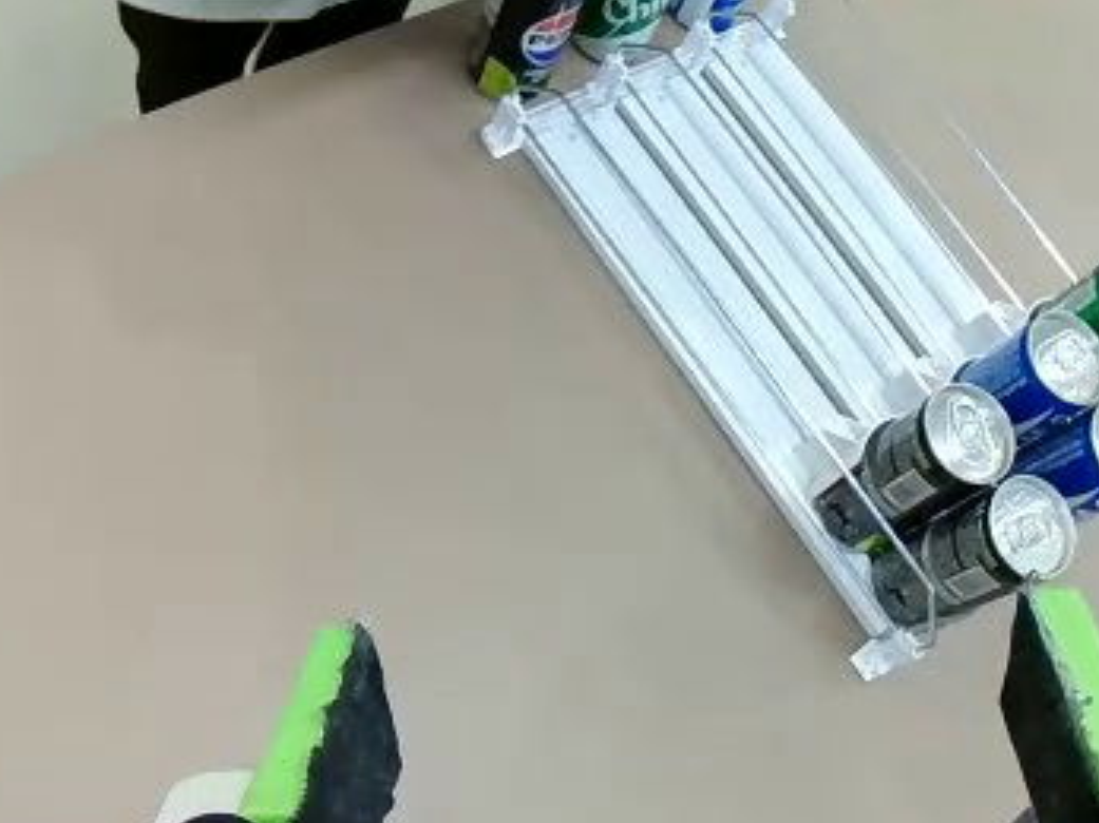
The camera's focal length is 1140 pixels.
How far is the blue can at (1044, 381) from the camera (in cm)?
57.6
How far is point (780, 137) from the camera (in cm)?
73.2
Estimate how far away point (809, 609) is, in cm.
60.8
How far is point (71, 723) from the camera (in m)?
0.460
